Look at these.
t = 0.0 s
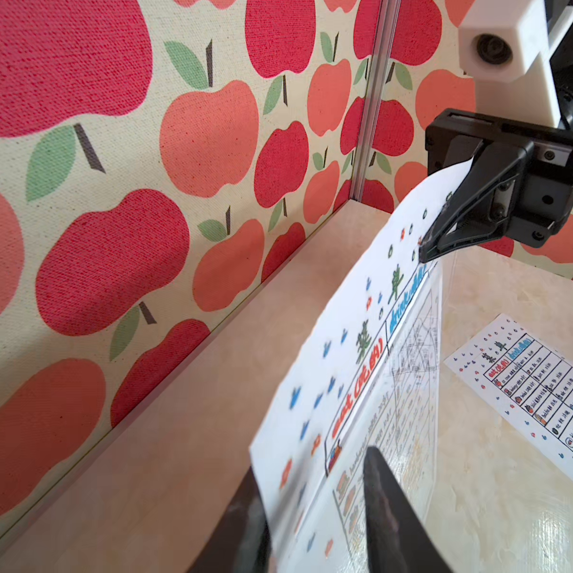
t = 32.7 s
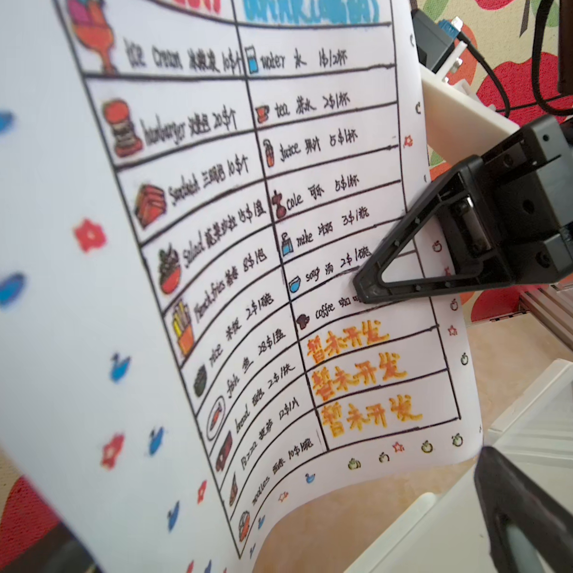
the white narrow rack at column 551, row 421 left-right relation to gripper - right
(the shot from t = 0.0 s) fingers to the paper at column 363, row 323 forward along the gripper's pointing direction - 3.1 cm
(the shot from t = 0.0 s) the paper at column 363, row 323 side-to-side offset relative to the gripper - 1.5 cm to the right
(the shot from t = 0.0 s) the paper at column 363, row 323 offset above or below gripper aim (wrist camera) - 2.5 cm up
